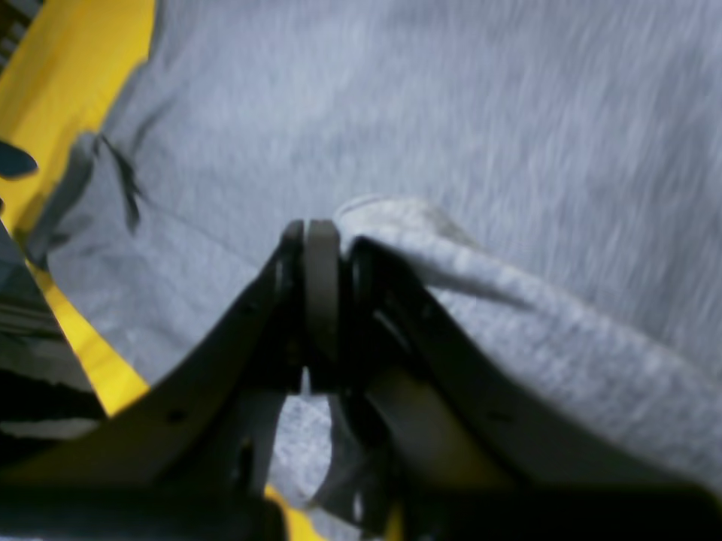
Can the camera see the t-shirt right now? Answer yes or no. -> Yes.
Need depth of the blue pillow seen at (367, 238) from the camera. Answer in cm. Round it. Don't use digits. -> Not in frame.
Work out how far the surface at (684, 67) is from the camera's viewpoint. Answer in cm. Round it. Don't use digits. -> Twenty-one centimetres.
